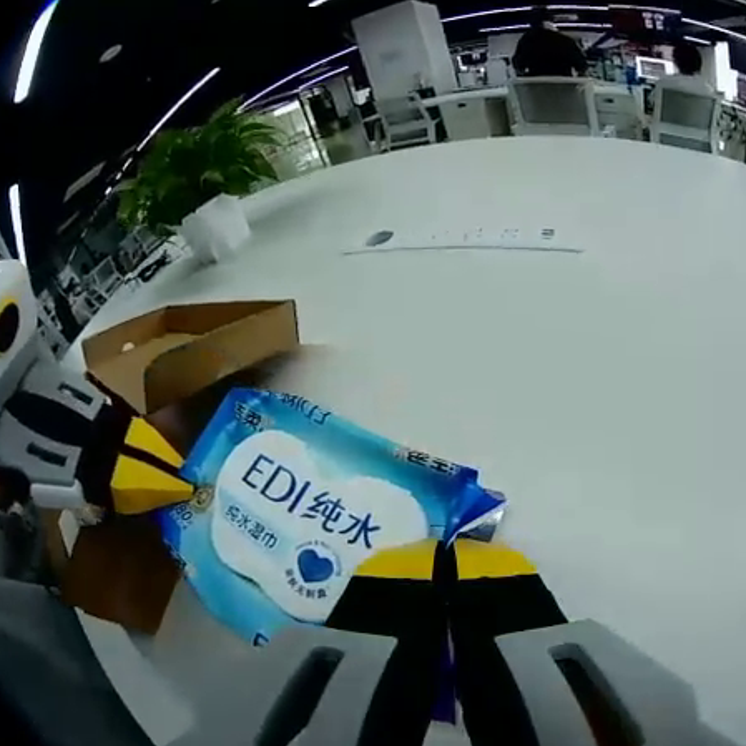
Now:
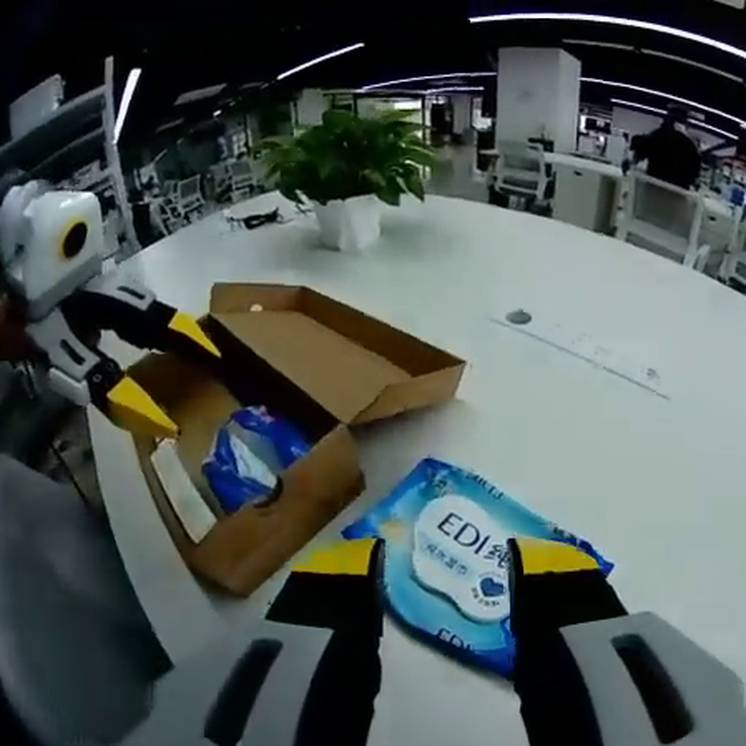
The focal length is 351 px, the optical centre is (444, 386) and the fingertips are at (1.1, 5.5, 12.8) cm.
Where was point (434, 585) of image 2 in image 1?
[235, 566]
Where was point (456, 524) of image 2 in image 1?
[265, 470]
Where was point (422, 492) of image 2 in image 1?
[231, 436]
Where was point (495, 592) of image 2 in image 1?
[320, 574]
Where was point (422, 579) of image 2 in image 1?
[222, 557]
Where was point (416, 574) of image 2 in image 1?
[216, 551]
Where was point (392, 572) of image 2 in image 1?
[198, 551]
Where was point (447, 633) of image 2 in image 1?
[263, 639]
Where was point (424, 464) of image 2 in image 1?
[231, 399]
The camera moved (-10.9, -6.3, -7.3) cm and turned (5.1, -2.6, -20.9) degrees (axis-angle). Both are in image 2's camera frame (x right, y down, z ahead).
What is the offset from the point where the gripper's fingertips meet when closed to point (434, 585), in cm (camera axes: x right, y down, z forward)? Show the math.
Same point in image 1: (235, 566)
Lens distortion: too large to triangulate
Depth by eye ≈ 20.8 cm
Right of the camera ≈ -0.7 cm
Down from the camera ≈ 13.3 cm
From the fingertips = (right, down, depth) - fingertips = (-0.7, 13.3, 20.8) - (1.1, 5.5, 12.8) = (-1.8, 7.8, 8.0) cm
Would the fingertips close on that exact spot? no
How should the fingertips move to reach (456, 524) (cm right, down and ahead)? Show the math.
Same point in image 1: (265, 470)
Lens distortion: too large to triangulate
Depth by eye ≈ 24.2 cm
Right of the camera ≈ 0.8 cm
Down from the camera ≈ 10.0 cm
From the fingertips = (right, down, depth) - fingertips = (0.8, 10.0, 24.2) - (1.1, 5.5, 12.8) = (-0.3, 4.5, 11.4) cm
Would the fingertips close on that exact spot? no
